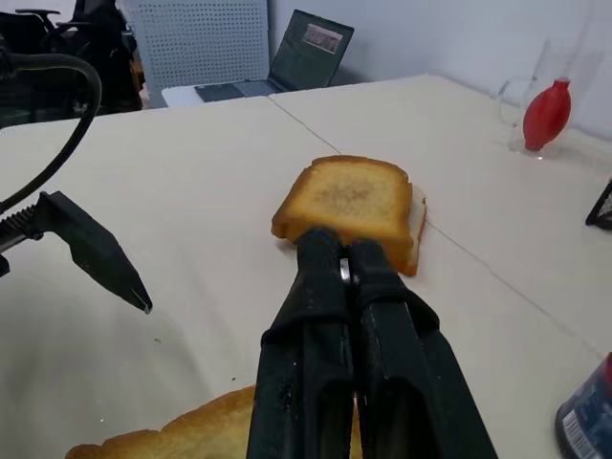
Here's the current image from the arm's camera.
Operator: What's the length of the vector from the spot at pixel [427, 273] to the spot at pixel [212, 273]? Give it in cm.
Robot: 17.9 cm
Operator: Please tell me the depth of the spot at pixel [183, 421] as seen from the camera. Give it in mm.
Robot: 188 mm
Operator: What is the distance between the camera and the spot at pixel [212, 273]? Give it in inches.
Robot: 11.9 in
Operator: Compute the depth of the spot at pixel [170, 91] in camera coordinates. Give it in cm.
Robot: 110.7 cm
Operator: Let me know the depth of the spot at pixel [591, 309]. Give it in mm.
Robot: 291 mm
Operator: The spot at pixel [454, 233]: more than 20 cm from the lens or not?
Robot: yes
